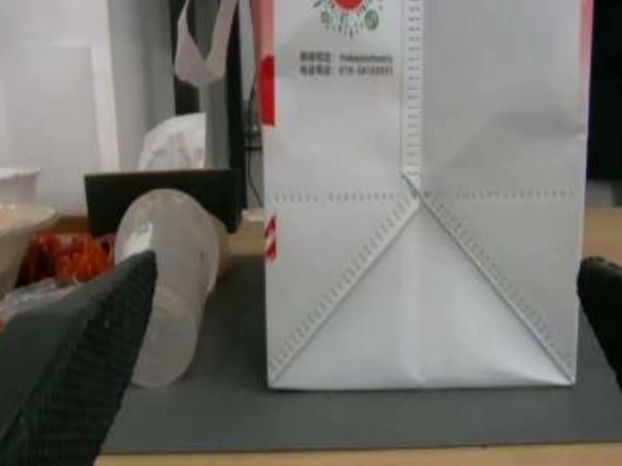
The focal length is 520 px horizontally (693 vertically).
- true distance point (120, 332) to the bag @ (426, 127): 0.232 meters
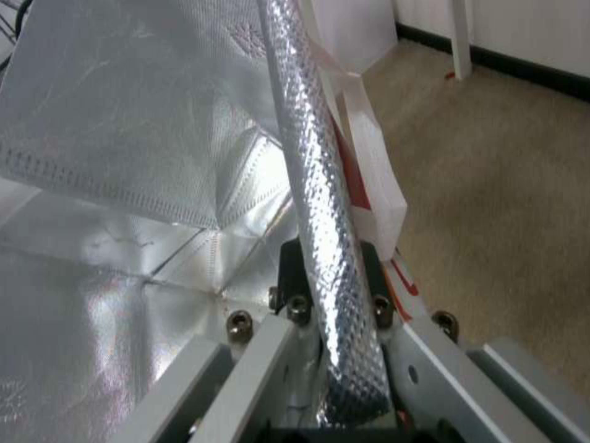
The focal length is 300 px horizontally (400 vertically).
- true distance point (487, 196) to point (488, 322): 0.286 meters
